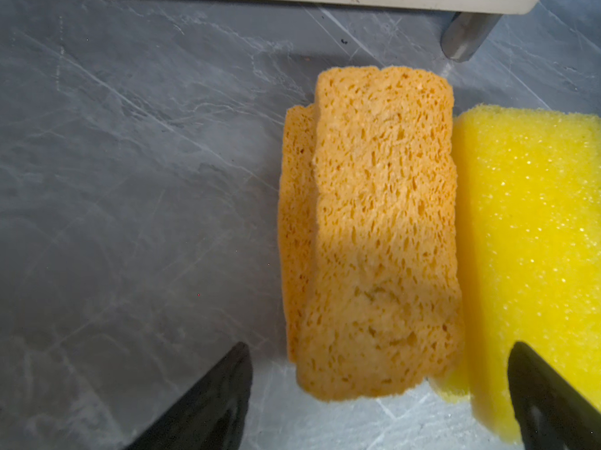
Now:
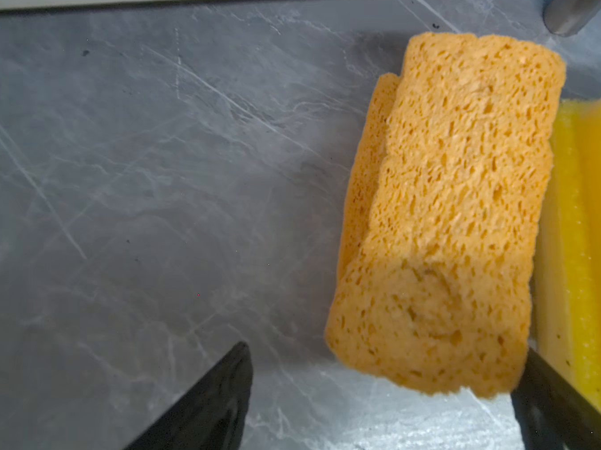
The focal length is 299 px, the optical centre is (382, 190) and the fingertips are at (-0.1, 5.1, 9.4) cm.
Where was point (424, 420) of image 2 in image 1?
[316, 418]
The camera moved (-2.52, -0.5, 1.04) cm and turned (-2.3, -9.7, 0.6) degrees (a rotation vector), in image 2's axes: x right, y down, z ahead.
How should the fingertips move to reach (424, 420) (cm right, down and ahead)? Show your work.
Same point in image 1: (316, 418)
Lens distortion: small
Corrected for the turn = (316, 418) rotated by (2.3, 9.7, -0.6) degrees = (371, 395)
Parallax in x = 371 - 424 = -53 px
Pixels from centre = 371 - 382 = -11 px
Depth = (focal length * move right - pixels from centre * move ahead) / parallax = (299 * (-2.52) - (-11) * 1.04) / (-53) = (-753.48 - (-11.44)) / (-53) = -742.04 / (-53) = 14.0 cm
Right of the camera ~ 2.0 cm
Down from the camera ~ 10.1 cm
From the fingertips = (right, down, depth) - fingertips = (2.0, 10.1, 14.0) - (-0.1, 5.1, 9.4) = (2.1, 5.0, 4.6) cm
Between the fingers? no
